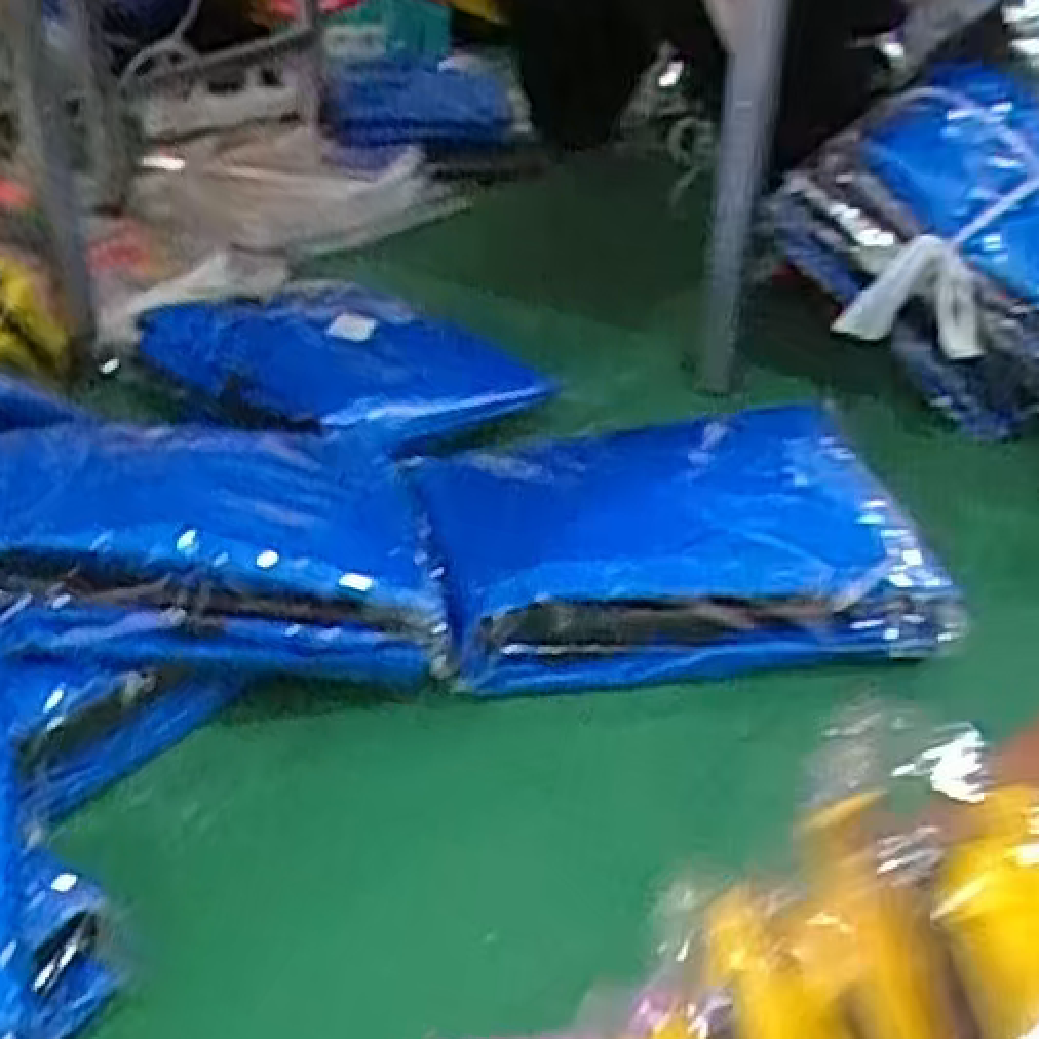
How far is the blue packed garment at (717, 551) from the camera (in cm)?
87.8
